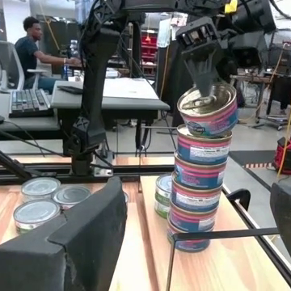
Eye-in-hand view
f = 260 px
left or right from the fingertips to the top tin at 208,111: right
jaw tips to the top tin at 208,111 forward along the tool axis (metres): 0.269
